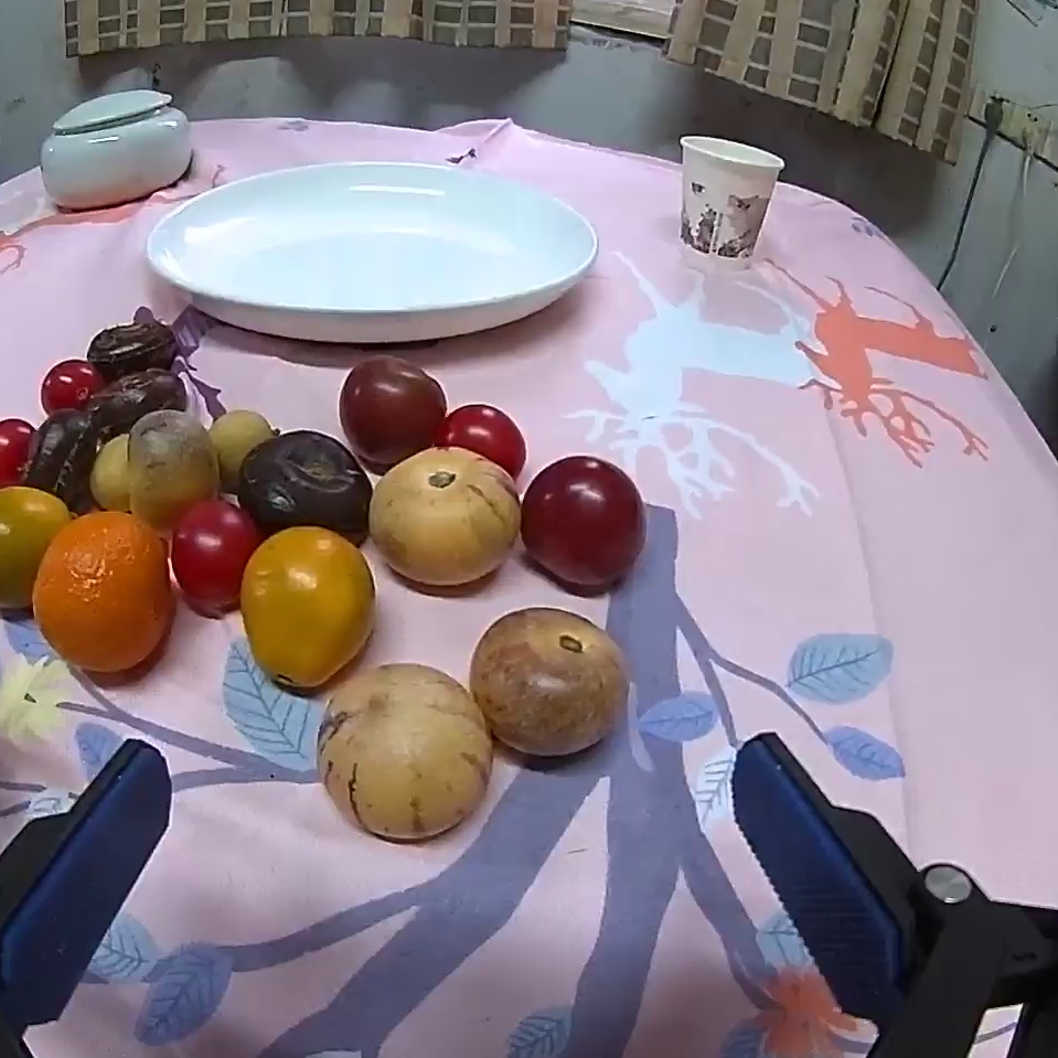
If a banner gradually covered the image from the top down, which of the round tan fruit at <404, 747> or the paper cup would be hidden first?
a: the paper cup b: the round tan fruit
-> a
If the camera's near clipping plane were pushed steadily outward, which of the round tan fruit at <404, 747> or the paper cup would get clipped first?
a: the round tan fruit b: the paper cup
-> a
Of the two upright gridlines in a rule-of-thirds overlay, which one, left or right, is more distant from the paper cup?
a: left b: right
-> a
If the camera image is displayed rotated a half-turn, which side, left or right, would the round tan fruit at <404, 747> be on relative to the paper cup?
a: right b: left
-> a
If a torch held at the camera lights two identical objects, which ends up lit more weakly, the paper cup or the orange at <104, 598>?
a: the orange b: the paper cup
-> b
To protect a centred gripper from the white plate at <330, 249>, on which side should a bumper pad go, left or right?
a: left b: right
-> a
